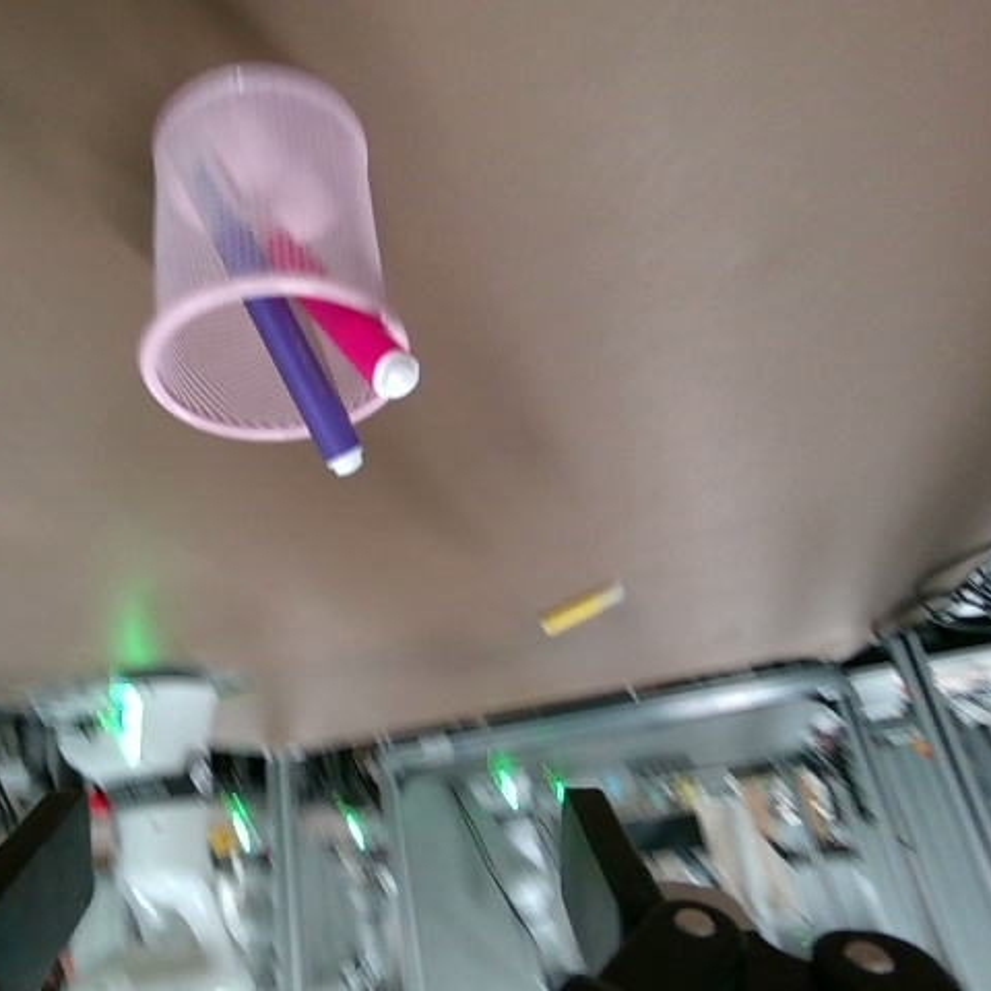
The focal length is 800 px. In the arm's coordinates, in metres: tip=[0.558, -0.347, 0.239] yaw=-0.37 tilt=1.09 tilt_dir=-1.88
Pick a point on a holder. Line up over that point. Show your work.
Holder: pixel (259, 271)
Spot straight below the gripper: (247, 20)
Error right in the picture ≈ -0.005 m
Error up in the picture ≈ -0.009 m
Picture right, in the arm's axes = (cos(yaw), sin(yaw)) = (cos(-0.37), sin(-0.37)) = (0.932, -0.362)
Picture up, in the arm's axes = (-sin(yaw), cos(yaw)) = (0.362, 0.932)
Move = error right × picture right + error up × picture up = -0.005 × (0.932, -0.362) + (-0.009) × (0.362, 0.932) = (-0.008, -0.007) m
Goal = tip + move = (0.558, -0.347) + (-0.008, -0.007) = (0.550, -0.354) m
Distance to move = √((-0.008)² + (-0.007)²) = 0.011 m
Lined up before moving (within 0.02 m)? 0.011 < 0.02, so yes
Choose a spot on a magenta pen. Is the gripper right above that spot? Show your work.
Magenta pen: pixel (349, 339)
Spot straight below the gripper: (247, 20)
Error right in the picture ≈ 0.019 m
Error up in the picture ≈ -0.037 m
Picture right, in the arm's axes = (cos(yaw), sin(yaw)) = (cos(-0.37), sin(-0.37)) = (0.932, -0.362)
Picture up, in the arm's axes = (-sin(yaw), cos(yaw)) = (0.362, 0.932)
Move = error right × picture right + error up × picture up = 0.019 × (0.932, -0.362) + (-0.037) × (0.362, 0.932) = (0.004, -0.041) m
Goal = tip + move = (0.558, -0.347) + (0.004, -0.041) = (0.562, -0.388) m
Distance to move = √(0.004² + (-0.041)²) = 0.041 m
Lined up (within 0.02 m)? 0.041 ≥ 0.02, so no
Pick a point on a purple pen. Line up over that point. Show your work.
Purple pen: pixel (279, 339)
Spot straight below the gripper: (247, 20)
Error right in the picture ≈ -0.003 m
Error up in the picture ≈ -0.041 m
Picture right, in the arm's axes = (cos(yaw), sin(yaw)) = (cos(-0.37), sin(-0.37)) = (0.932, -0.362)
Picture up, in the arm's axes = (-sin(yaw), cos(yaw)) = (0.362, 0.932)
Move = error right × picture right + error up × picture up = -0.003 × (0.932, -0.362) + (-0.041) × (0.362, 0.932) = (-0.018, -0.037) m
Goal = tip + move = (0.558, -0.347) + (-0.018, -0.037) = (0.540, -0.384) m
Distance to move = √((-0.018)² + (-0.037)²) = 0.041 m
Lined up before moving (within 0.02 m)? 0.041 ≥ 0.02, so no
